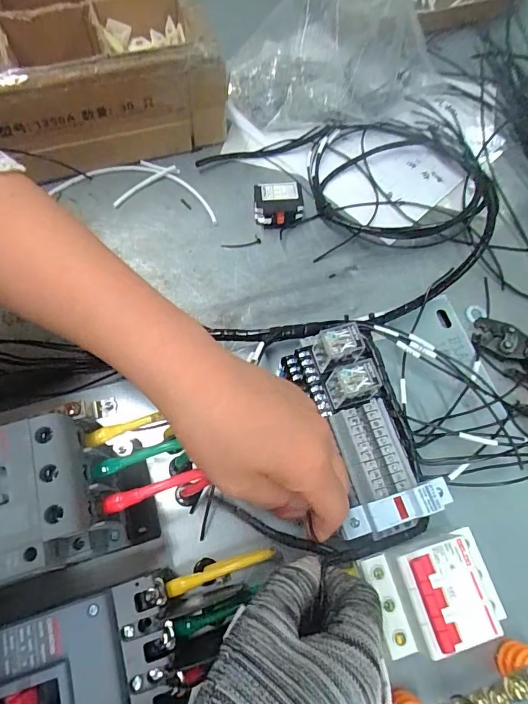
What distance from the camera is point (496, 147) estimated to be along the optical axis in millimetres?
486

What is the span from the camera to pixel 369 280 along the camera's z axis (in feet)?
1.365

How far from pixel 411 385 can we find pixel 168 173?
0.327 meters

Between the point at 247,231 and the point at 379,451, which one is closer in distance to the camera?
the point at 379,451

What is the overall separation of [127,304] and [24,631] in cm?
18.2

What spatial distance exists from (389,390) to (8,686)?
29.8cm

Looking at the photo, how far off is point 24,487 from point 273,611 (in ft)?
0.455

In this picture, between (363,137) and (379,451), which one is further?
(363,137)

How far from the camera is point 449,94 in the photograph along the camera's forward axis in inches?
20.56

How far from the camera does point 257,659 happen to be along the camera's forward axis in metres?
0.195

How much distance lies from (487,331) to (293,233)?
208mm

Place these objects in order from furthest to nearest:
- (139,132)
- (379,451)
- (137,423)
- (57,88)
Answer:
(139,132) → (57,88) → (379,451) → (137,423)

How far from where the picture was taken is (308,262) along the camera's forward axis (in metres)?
0.417

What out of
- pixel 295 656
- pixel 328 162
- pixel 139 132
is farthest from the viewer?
pixel 328 162

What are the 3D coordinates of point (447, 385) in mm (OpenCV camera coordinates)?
(162, 30, 375)

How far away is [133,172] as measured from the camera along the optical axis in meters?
0.448

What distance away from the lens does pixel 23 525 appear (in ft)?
0.666

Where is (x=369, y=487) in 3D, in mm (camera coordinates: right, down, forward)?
(70, 90, 282)

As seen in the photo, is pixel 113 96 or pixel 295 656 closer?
pixel 295 656

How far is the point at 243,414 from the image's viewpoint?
8.75 inches

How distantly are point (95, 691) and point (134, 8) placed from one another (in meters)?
0.533

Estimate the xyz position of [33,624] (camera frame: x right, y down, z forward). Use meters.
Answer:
(-0.123, 0.146, 0.227)

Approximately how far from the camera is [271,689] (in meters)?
0.186
